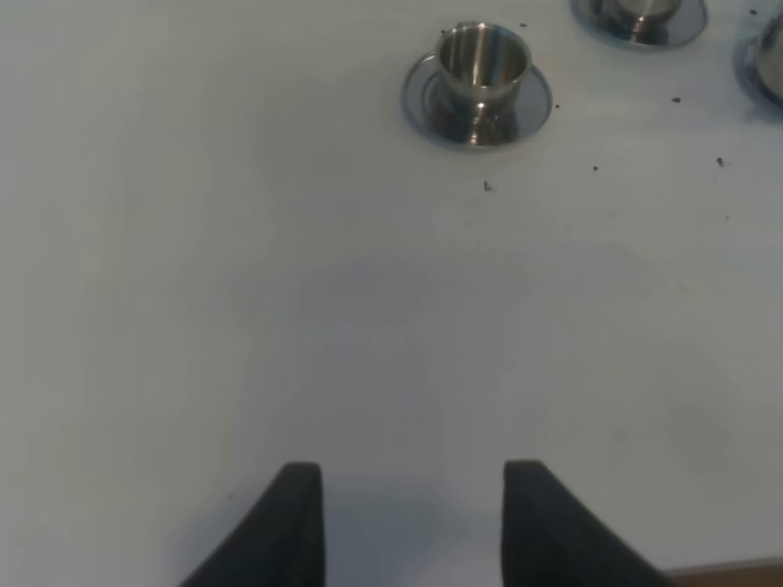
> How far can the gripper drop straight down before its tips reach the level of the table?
235 mm.
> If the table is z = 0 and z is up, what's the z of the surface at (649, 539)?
0 mm.
